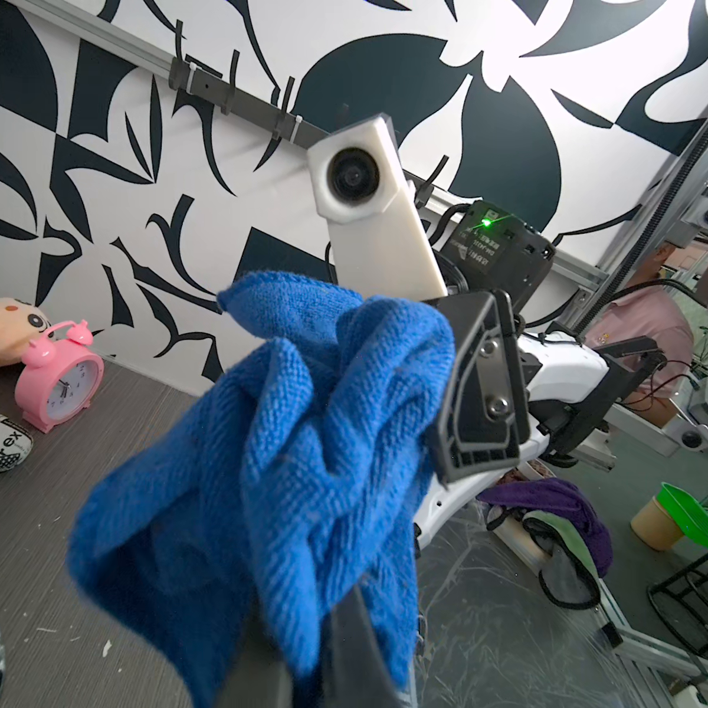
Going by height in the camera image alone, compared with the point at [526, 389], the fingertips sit lower.
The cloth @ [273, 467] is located 4.0 cm from the end effector's fingertips.
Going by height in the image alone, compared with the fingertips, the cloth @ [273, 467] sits higher.
